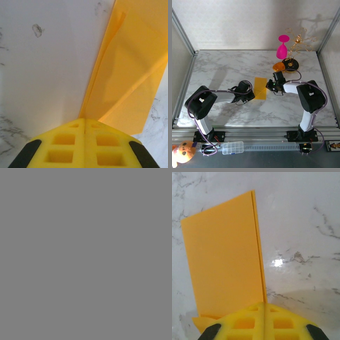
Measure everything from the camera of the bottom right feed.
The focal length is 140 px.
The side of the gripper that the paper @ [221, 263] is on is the left.
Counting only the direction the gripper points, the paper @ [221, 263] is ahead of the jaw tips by 3.9 centimetres.
